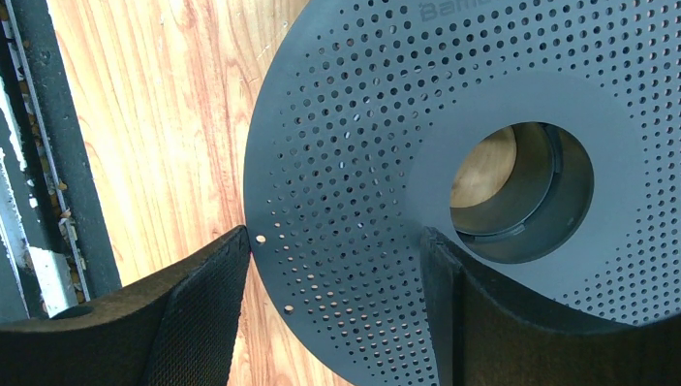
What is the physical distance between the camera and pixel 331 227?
0.484 feet

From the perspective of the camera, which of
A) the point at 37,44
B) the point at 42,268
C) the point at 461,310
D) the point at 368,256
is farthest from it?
the point at 42,268

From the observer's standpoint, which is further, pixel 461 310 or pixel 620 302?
pixel 620 302

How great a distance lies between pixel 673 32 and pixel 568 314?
0.12m

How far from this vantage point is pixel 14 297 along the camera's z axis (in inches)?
8.74

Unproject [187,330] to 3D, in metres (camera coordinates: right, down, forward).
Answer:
(-0.034, 0.030, 0.094)

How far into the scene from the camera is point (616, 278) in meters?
0.16

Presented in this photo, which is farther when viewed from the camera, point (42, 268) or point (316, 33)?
point (42, 268)

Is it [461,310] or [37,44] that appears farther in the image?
[37,44]

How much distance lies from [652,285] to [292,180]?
0.488 feet

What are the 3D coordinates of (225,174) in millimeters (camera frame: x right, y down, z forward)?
(-57, -9, 208)

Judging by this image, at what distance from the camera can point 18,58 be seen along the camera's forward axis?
19.4 centimetres

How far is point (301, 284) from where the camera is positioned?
0.505ft

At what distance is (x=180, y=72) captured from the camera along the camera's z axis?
0.19 metres

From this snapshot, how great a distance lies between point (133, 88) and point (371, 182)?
0.12 meters

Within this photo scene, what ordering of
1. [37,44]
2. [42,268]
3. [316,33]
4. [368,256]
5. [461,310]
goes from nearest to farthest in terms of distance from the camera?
1. [461,310]
2. [316,33]
3. [368,256]
4. [37,44]
5. [42,268]

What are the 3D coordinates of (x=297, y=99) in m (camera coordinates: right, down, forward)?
(-0.013, -0.030, 0.133)

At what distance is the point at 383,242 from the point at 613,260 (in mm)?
92

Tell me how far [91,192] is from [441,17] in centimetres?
18.6

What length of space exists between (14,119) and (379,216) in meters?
0.18

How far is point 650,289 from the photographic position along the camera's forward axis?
16.3 cm

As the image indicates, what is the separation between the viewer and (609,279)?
0.530ft

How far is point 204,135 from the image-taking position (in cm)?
20.1
